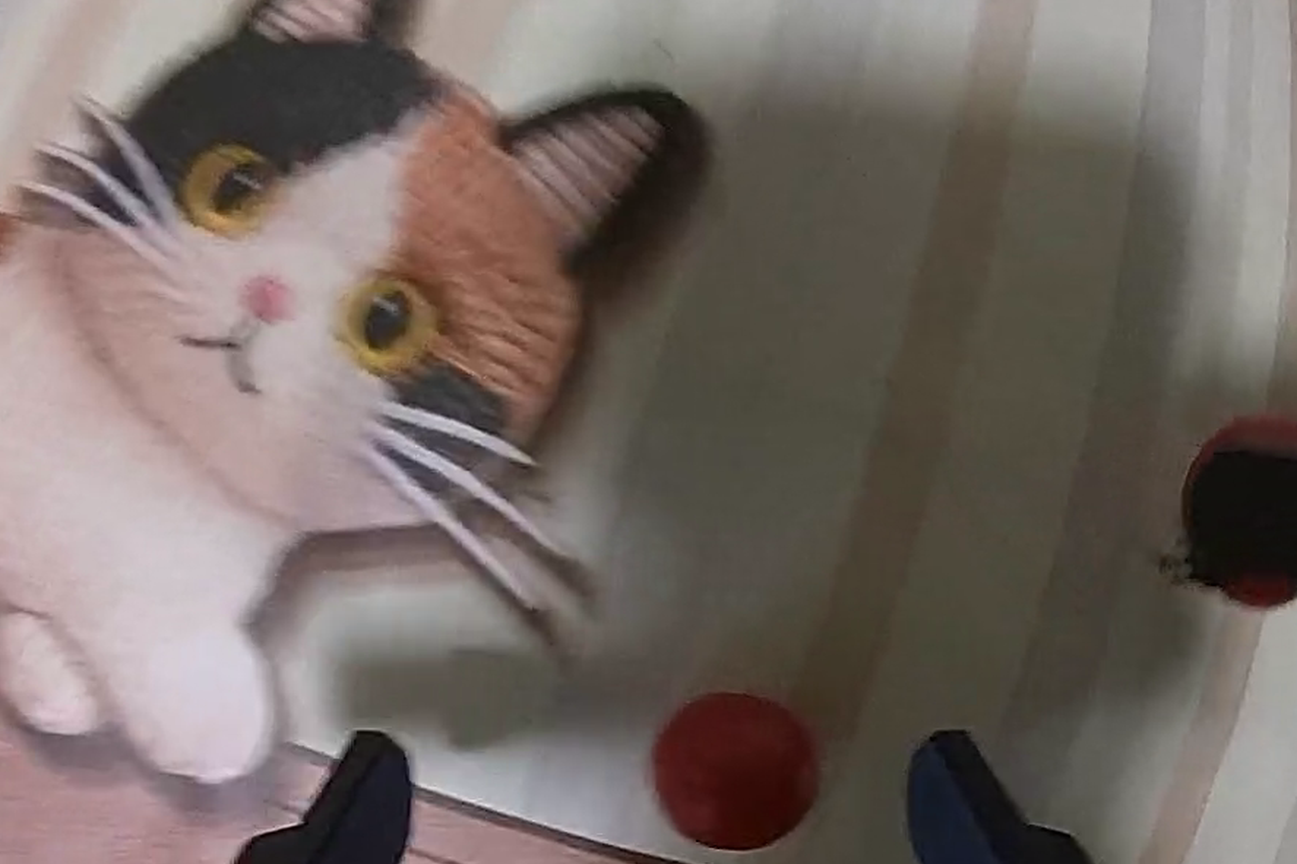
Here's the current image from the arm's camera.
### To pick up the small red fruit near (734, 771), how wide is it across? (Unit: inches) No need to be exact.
about 1 in

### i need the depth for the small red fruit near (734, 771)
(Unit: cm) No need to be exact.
about 13 cm

